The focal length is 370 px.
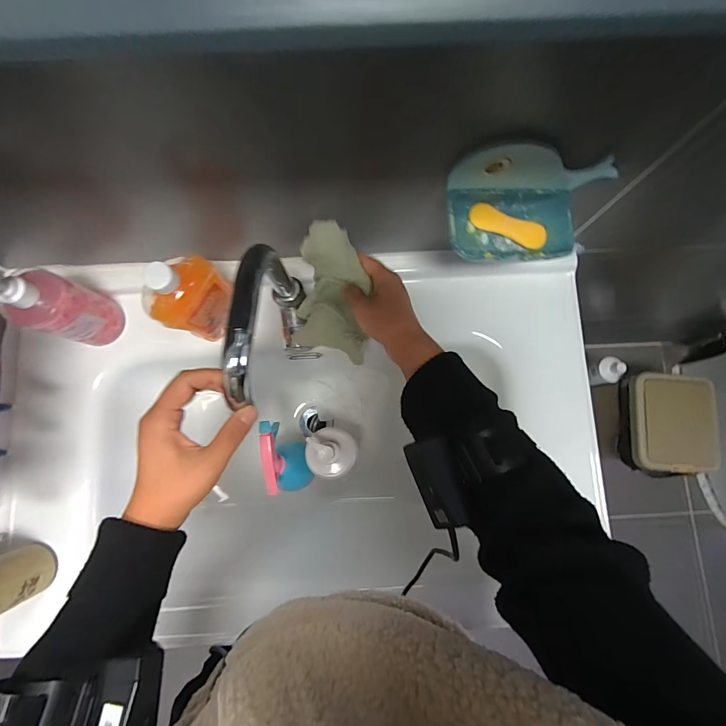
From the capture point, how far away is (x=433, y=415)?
13.47 inches

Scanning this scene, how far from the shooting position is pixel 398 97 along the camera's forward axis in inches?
17.20

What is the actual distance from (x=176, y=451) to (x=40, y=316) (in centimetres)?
29.2

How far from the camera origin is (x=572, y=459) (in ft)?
1.671

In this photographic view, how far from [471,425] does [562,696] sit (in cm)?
17.8

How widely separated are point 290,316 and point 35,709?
0.382m

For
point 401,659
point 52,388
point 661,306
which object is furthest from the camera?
point 661,306

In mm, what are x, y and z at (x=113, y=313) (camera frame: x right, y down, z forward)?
(-346, -69, 507)

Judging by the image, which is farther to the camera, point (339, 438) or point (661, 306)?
point (661, 306)

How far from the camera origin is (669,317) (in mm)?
1299

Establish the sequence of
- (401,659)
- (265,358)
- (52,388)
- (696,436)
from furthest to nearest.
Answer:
(696,436)
(265,358)
(52,388)
(401,659)

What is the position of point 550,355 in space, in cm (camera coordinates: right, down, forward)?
(28.2, -1.2, 55.2)

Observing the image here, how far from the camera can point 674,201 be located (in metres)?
0.540

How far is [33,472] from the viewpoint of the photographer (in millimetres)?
503

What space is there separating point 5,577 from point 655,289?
70.19 inches

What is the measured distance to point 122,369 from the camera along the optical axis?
21.09 inches

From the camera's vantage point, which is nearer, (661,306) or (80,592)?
(80,592)

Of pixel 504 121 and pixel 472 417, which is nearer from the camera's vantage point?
pixel 472 417

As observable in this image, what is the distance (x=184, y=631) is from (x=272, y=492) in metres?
0.215

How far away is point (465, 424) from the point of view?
0.314 metres

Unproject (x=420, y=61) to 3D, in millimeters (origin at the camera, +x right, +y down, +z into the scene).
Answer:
(65, -340, 413)

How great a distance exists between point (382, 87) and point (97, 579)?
1.809 ft

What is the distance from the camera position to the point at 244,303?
0.296 m
